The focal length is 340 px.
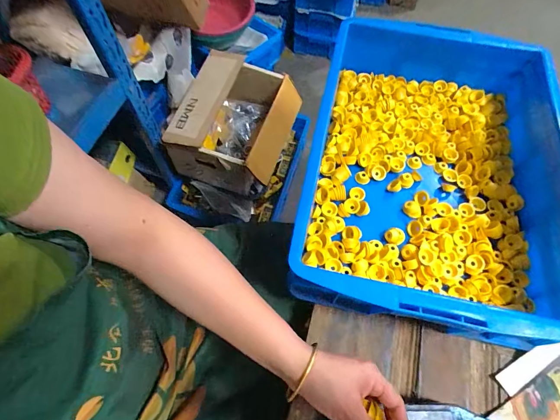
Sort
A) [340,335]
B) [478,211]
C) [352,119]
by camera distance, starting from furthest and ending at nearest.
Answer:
[352,119], [478,211], [340,335]

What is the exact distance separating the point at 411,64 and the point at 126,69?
22.57 inches

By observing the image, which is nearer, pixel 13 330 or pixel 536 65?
pixel 13 330

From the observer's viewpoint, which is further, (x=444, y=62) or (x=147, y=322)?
(x=444, y=62)

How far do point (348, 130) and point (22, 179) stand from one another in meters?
0.495

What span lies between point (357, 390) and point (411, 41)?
0.570 meters

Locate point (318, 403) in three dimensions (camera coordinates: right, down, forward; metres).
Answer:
(0.037, 0.184, 0.326)

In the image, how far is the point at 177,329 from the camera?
42.7 centimetres

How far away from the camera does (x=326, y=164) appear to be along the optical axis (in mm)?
571

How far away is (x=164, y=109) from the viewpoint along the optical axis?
0.974 metres

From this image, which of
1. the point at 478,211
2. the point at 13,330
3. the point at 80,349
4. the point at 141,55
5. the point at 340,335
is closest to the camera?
the point at 13,330

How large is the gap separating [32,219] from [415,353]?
18.27 inches

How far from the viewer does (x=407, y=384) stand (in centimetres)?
44.9

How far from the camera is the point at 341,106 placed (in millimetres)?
629

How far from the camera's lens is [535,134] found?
534 mm

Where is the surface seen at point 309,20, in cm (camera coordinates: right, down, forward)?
(11.4, -73.9, 133.4)

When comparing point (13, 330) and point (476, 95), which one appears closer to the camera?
point (13, 330)

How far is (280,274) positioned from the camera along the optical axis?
0.566m

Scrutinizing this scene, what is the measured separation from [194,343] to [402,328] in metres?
0.283

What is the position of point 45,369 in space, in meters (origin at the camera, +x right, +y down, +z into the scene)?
(-0.163, 0.110, 0.238)

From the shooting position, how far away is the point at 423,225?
52.6cm

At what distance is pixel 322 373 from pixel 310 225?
0.785 ft

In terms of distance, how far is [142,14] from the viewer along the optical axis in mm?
906
